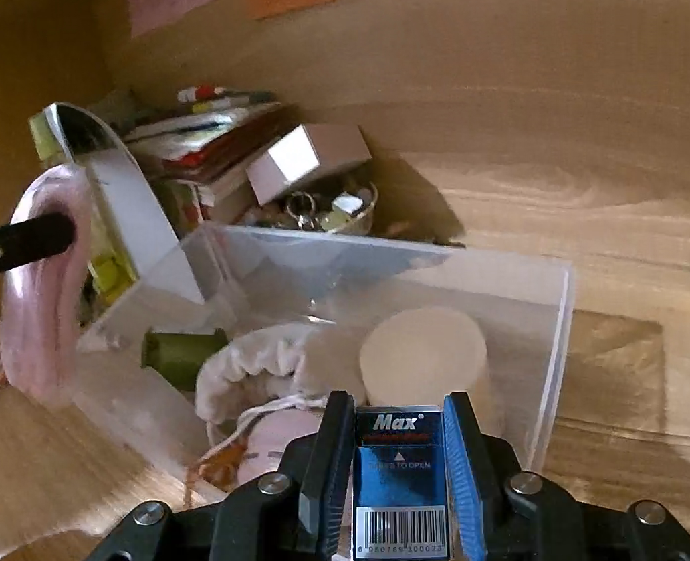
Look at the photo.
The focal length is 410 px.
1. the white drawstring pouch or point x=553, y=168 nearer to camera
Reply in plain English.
The white drawstring pouch, by the look of it.
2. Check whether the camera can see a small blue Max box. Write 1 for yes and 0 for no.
1
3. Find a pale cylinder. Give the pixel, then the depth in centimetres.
x=425, y=355, 16 cm
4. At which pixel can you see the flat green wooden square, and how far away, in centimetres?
No flat green wooden square in view, so I can't say.
